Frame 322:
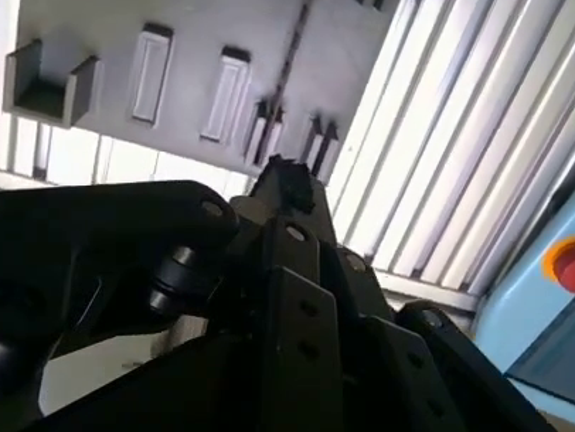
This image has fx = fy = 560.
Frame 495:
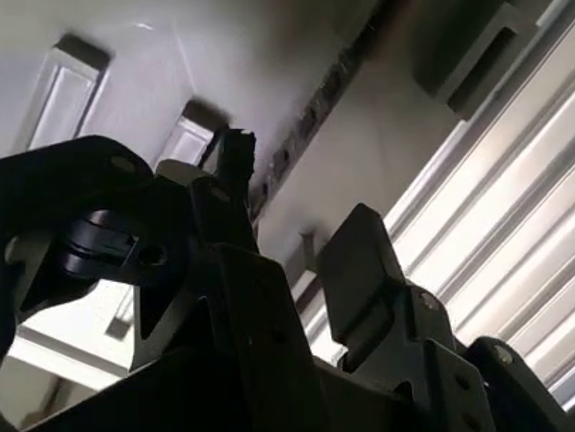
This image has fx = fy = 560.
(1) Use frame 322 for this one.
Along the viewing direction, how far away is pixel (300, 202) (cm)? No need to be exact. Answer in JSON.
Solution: {"answer_cm": 14}
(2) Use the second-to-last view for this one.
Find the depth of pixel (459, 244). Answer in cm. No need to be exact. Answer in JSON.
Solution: {"answer_cm": 41}
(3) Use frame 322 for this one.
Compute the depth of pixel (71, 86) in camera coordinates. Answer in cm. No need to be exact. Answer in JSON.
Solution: {"answer_cm": 30}
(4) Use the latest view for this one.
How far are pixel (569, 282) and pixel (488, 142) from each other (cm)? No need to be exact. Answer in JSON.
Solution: {"answer_cm": 8}
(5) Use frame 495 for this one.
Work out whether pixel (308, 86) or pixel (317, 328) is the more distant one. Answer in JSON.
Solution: {"answer": "pixel (317, 328)"}
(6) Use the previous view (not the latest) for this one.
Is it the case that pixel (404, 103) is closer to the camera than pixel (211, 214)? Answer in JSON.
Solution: {"answer": false}
